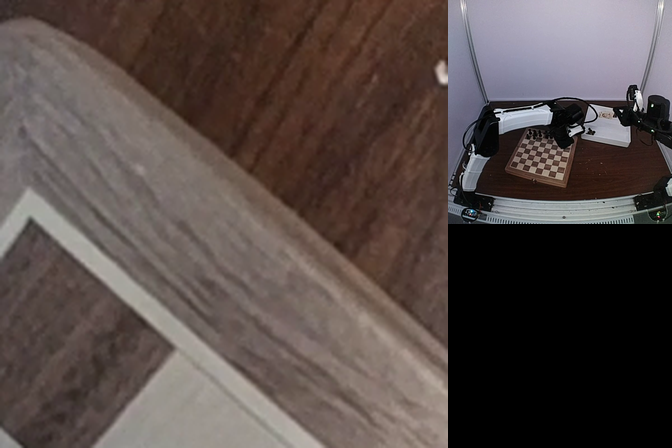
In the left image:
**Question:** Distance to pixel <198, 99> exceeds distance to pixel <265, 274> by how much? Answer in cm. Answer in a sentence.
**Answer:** Pixel <198, 99> sits 2.6 cm further back.

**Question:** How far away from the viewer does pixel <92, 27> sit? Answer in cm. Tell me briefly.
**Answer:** 13.5 cm.

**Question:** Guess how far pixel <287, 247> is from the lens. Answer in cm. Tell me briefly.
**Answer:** Roughly 10.6 cm.

